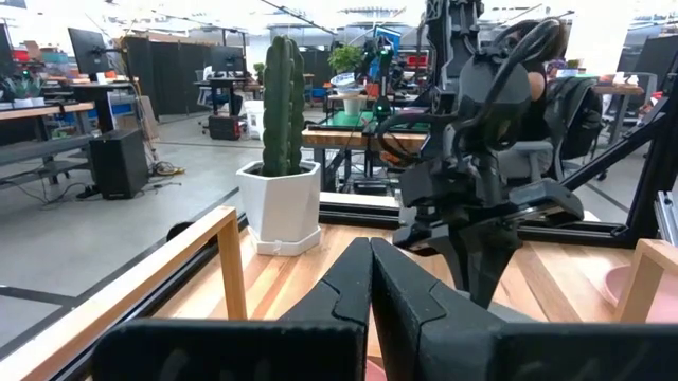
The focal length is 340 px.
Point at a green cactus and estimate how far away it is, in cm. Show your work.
Position in the image: (283, 72)
Edges: (281, 175), (285, 35)
Size in pixels = sqrt((285 - 281)**2 + (175 - 35)**2) = 140 px
True size ~ 21.2 cm
Depth = focal length * true size / size in pixels = 340 * 21.2 / 140 = 51.5 cm
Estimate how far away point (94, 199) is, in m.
2.884
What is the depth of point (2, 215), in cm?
256.9
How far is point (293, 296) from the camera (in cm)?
47.8
